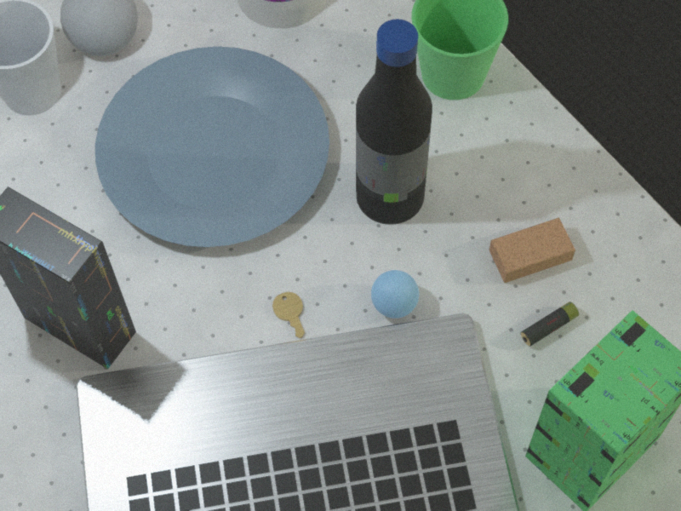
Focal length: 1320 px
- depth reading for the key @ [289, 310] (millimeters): 1101
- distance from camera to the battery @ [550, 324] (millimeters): 1081
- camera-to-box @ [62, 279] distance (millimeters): 939
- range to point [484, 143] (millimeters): 1177
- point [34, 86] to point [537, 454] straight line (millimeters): 532
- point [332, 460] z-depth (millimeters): 1032
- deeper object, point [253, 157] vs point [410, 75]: point [253, 157]
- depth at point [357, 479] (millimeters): 1025
